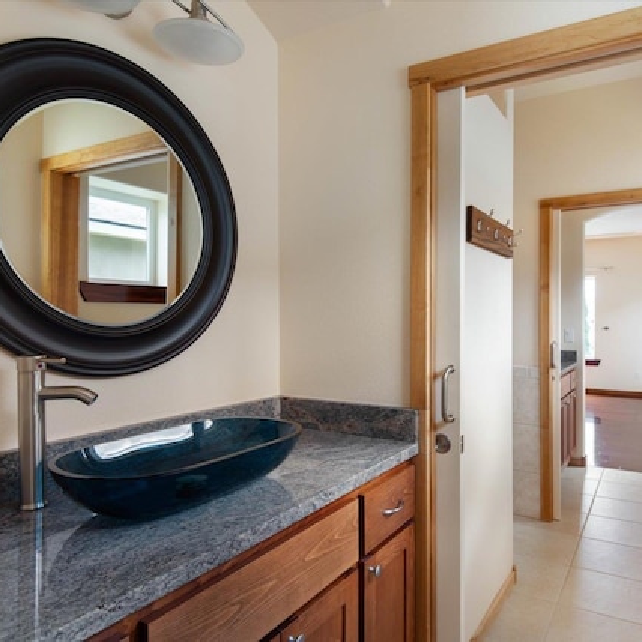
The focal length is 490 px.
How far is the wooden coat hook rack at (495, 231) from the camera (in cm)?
195.8
